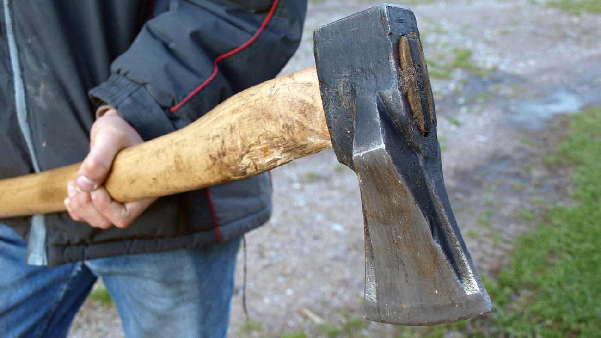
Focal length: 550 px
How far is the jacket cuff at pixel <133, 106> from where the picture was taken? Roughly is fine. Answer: roughly 70 centimeters
